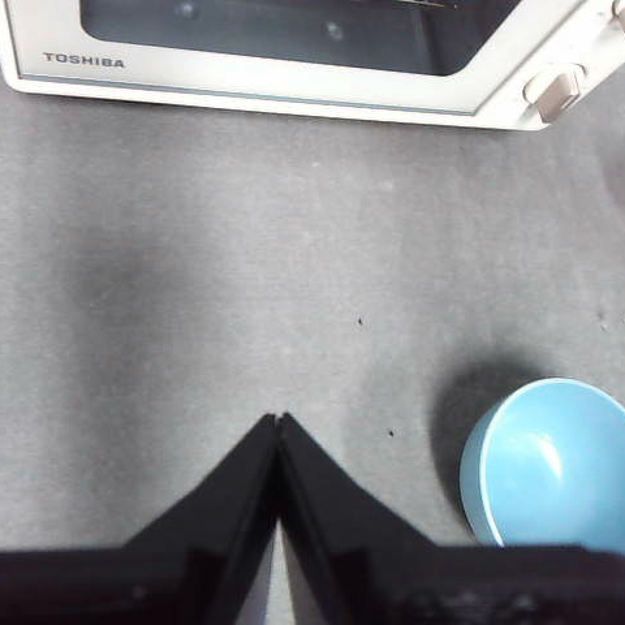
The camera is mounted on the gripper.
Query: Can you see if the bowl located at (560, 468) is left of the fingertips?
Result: nope
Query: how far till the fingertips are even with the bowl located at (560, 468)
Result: Approx. 221 mm.
